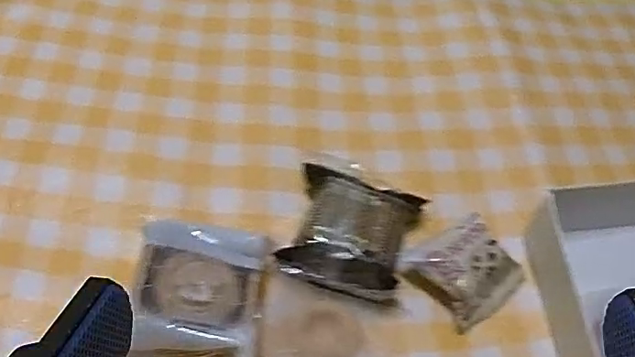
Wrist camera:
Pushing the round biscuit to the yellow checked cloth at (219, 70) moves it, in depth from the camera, farther
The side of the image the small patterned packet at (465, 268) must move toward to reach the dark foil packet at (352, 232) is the left.
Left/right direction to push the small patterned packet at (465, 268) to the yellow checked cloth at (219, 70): left.
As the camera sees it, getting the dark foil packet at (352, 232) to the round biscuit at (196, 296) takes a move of 0.084 meters to the left, 0.029 meters down and 0.049 meters back.
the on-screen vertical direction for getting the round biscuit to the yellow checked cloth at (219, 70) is up
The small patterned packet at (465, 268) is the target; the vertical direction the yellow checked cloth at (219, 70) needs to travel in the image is down.
